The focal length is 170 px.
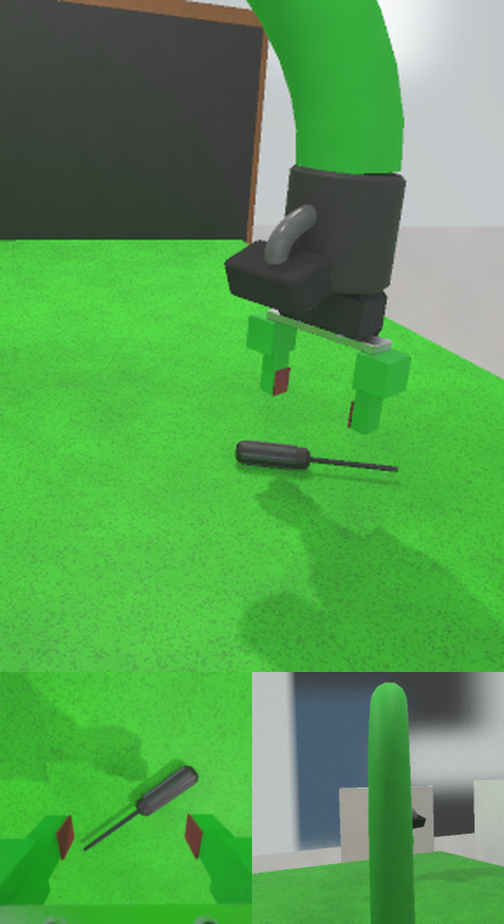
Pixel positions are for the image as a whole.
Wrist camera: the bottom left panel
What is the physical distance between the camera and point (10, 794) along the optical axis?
5.98 inches

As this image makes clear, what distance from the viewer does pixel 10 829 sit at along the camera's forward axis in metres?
0.16

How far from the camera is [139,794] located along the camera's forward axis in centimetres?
15.0

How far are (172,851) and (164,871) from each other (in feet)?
0.09

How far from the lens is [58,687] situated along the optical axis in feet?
0.40

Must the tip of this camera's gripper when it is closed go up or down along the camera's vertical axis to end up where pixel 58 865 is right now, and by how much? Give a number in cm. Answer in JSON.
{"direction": "down", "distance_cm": 5.3}

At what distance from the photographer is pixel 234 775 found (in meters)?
0.14

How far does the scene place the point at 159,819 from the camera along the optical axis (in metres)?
0.16

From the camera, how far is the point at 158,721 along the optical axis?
0.13 metres

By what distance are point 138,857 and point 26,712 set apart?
15.6 cm

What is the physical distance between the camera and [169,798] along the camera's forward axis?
5.26 inches

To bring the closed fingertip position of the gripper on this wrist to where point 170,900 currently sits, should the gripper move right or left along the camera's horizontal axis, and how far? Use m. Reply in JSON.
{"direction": "right", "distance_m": 0.048}

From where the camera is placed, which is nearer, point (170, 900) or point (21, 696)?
point (21, 696)

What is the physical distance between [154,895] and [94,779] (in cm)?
14.4

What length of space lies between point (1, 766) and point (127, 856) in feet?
0.45

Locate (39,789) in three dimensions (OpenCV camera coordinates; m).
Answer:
(-0.074, -0.008, 0.150)

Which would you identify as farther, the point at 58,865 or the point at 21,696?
the point at 58,865

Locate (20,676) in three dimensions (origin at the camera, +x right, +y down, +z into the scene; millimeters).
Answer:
(-73, -84, 121)

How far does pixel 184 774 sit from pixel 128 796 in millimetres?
49

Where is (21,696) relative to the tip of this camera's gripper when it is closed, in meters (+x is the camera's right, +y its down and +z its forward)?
(-0.077, -0.088, 0.027)

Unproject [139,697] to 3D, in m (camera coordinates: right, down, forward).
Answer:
(0.009, -0.072, 0.124)

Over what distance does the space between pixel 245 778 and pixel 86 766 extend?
133 millimetres

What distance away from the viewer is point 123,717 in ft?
0.42
